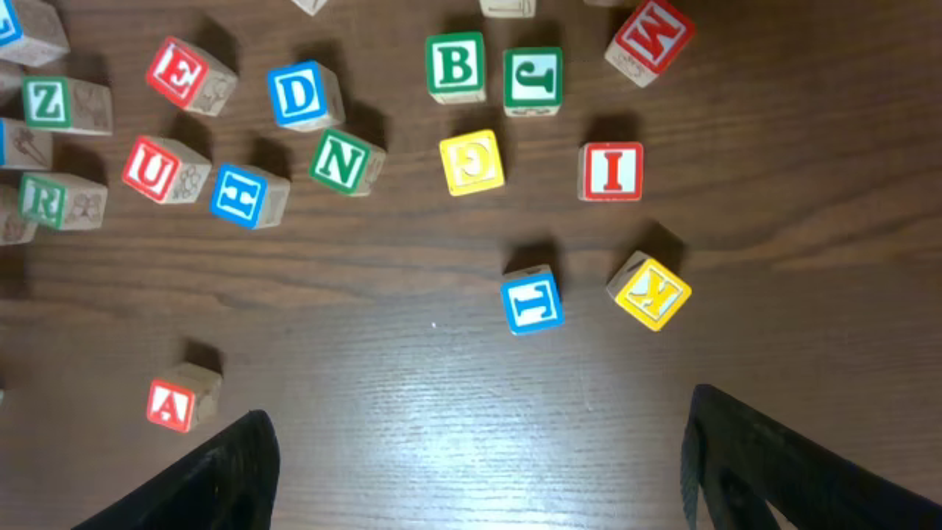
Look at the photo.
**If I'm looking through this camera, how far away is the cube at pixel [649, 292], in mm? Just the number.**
258

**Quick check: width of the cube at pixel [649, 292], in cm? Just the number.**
3.6

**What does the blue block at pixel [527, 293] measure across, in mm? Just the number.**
31

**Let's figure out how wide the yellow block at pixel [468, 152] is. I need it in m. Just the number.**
0.029

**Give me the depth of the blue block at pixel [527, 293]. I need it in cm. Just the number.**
26.5

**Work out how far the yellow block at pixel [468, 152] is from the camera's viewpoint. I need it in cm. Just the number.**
25.7

